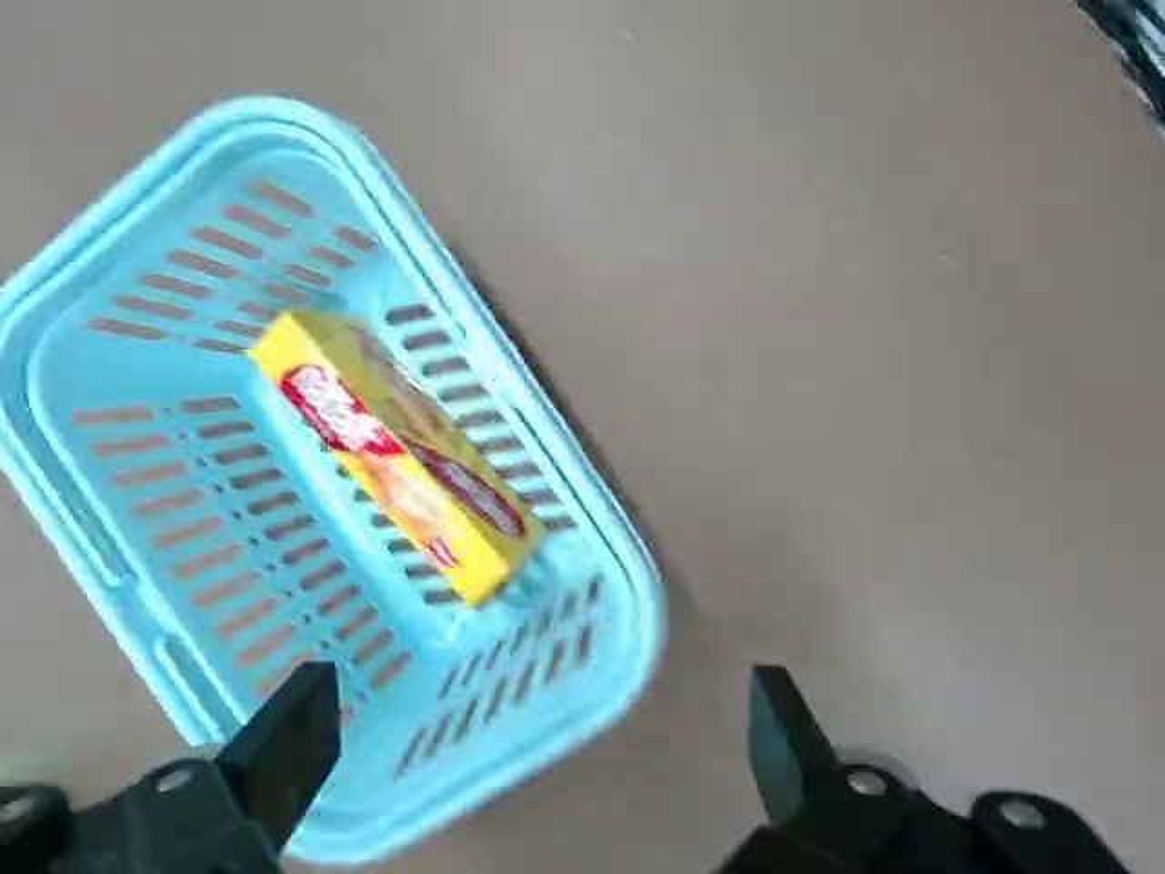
the yellow wafer box at pixel 397,445 long side ... 199 mm.
true distance the light blue basket at pixel 215,538 to the yellow wafer box at pixel 397,445 ... 119 mm.
the light blue basket at pixel 215,538 camera range ... 405 mm.
the yellow wafer box at pixel 397,445 z distance from camera ... 403 mm.
